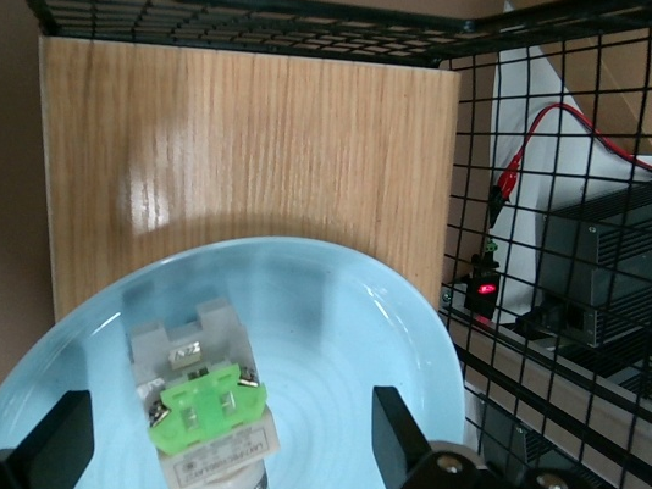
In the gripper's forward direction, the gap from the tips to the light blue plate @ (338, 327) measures 0.022 meters.
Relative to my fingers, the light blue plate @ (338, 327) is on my right.
